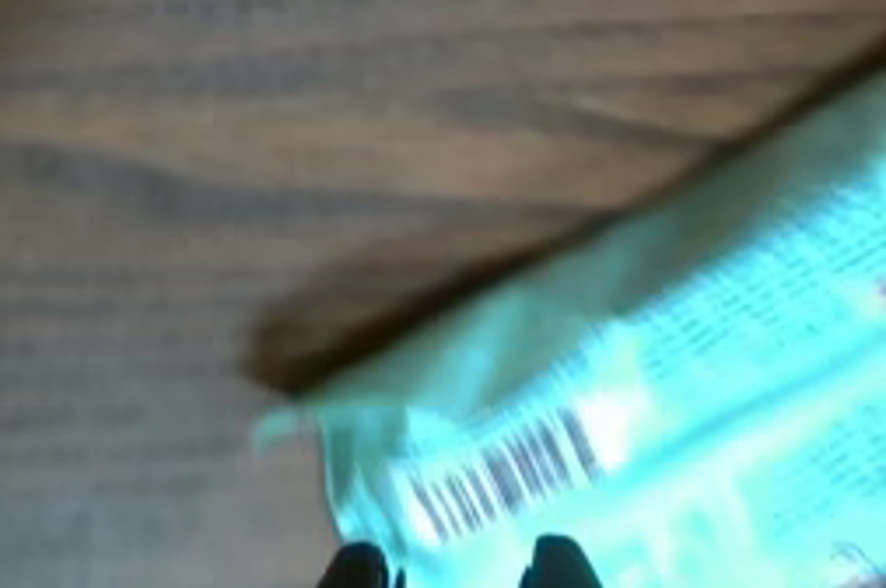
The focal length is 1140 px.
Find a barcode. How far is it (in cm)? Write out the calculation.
Location: (534, 463)
Edge pixels: (419, 512), (591, 442)
Size in the image = √((591 - 419)² + (512 - 442)²) = 186 px
Actual size ≈ 2.4 cm
Depth = focal length × actual size / size in the image = 1140 × 2.4 / 186 = 14.7 cm
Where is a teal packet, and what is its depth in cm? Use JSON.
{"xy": [775, 386], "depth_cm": 15.3}
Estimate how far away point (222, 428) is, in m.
0.151
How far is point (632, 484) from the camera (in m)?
0.152
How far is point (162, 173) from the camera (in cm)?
13.7
